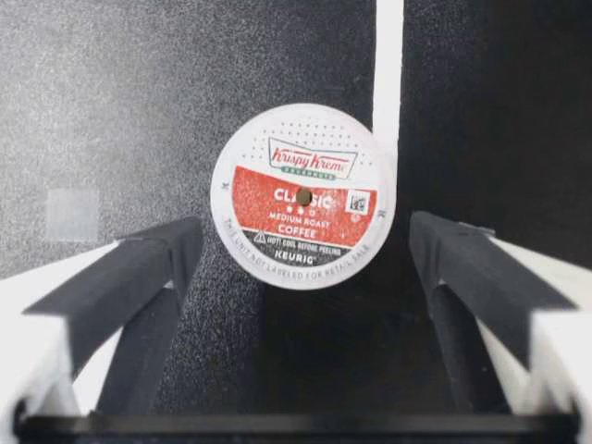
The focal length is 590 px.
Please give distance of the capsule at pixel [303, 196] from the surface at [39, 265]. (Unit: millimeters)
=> Around 98mm
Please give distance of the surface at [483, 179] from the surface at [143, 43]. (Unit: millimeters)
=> Around 123mm
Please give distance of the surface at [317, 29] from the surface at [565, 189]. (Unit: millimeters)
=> Around 98mm
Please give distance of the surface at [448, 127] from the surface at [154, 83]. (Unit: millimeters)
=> Around 100mm
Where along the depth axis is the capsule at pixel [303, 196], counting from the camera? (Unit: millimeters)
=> Around 163mm
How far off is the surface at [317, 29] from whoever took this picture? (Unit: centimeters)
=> Around 19.9cm
